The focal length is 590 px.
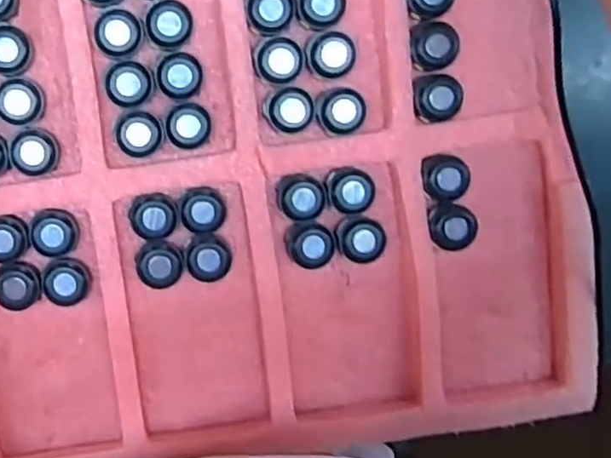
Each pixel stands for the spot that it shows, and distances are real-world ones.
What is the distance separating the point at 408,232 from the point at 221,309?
12.8cm

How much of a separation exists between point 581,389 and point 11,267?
0.37 metres

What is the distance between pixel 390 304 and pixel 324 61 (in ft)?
0.53

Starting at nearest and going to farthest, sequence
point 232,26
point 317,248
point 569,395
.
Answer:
point 232,26, point 317,248, point 569,395

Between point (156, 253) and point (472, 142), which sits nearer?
point (156, 253)

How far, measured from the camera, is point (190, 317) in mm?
378

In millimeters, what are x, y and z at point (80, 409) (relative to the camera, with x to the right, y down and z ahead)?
(-147, 119, 376)

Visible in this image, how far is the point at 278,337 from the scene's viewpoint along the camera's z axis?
1.262ft

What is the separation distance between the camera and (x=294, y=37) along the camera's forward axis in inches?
14.14

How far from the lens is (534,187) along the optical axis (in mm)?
413

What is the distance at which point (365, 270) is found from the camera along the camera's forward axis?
0.40 m

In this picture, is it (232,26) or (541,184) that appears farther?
(541,184)

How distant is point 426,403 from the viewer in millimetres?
414

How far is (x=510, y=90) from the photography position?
400mm

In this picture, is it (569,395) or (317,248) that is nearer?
(317,248)

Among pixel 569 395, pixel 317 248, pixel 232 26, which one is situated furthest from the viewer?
pixel 569 395

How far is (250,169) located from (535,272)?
0.20 metres

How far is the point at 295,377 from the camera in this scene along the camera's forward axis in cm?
39.7

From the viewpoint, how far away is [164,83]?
1.104 ft

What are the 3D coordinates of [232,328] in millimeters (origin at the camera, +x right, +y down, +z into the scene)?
(-49, 64, 388)

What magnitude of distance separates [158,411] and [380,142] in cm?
22.4

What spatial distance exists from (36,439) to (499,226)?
33.2 cm

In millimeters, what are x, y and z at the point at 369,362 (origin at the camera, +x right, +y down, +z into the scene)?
(38, 86, 411)
